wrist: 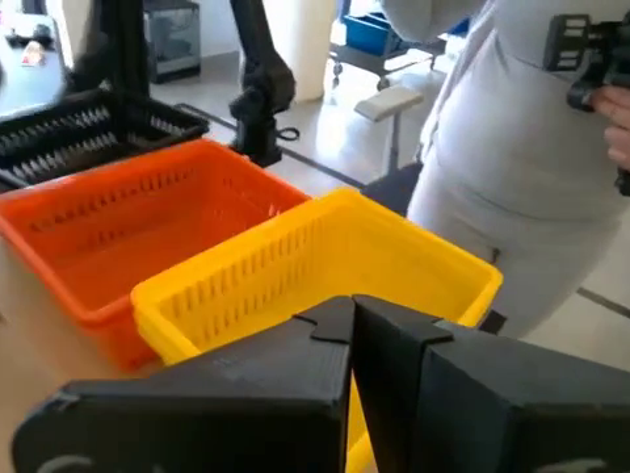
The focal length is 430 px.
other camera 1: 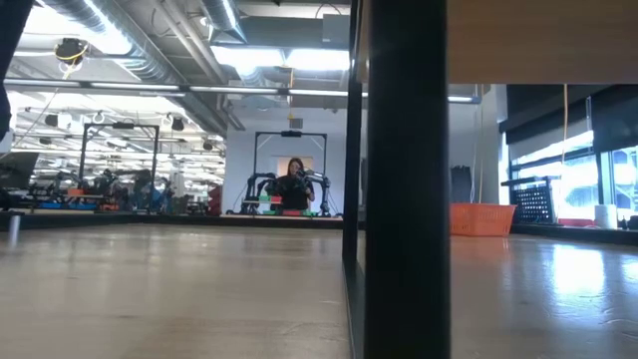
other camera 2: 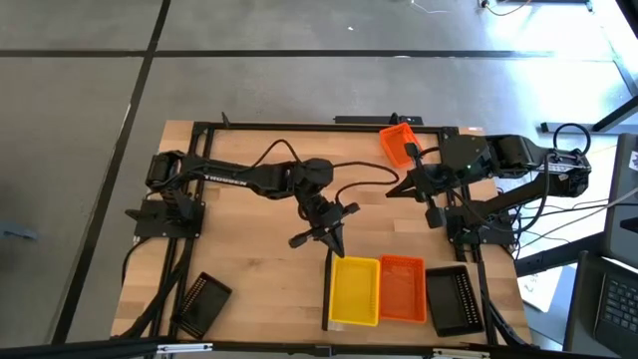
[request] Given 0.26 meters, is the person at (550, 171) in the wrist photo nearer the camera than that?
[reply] No.
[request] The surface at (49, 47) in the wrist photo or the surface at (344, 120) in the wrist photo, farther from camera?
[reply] Farther: the surface at (344, 120) in the wrist photo
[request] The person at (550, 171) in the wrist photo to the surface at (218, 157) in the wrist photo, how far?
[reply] 0.433 meters or so.
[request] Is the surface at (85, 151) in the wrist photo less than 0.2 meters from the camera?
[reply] No.
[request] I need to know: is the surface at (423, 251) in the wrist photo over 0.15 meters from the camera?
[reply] Yes.
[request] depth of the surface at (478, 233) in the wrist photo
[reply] 0.642 meters or so.
